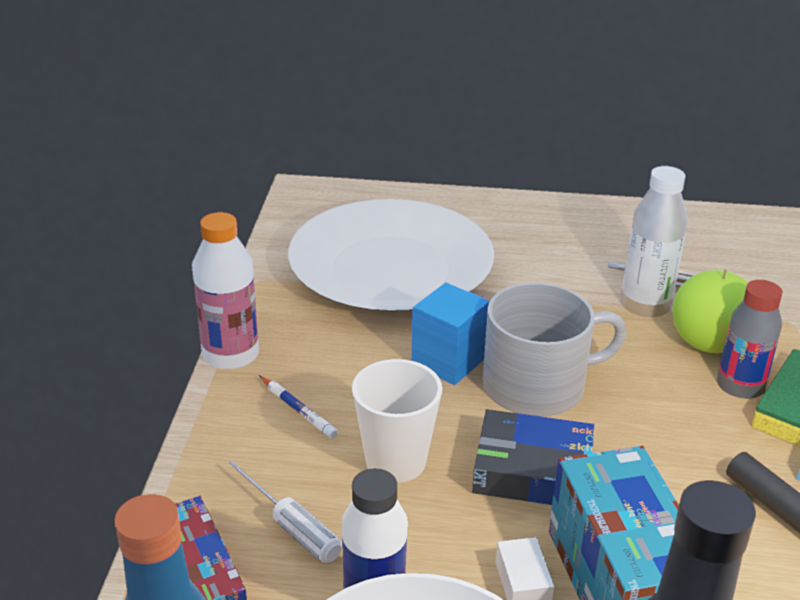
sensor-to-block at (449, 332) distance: 94.4 centimeters
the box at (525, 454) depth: 85.9 centimeters
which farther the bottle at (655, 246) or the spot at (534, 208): the spot at (534, 208)
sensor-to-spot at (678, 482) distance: 87.6 centimeters
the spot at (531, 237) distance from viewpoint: 118.2 centimeters
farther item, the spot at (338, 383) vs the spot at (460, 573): the spot at (338, 383)
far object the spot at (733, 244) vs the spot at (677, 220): the spot at (733, 244)
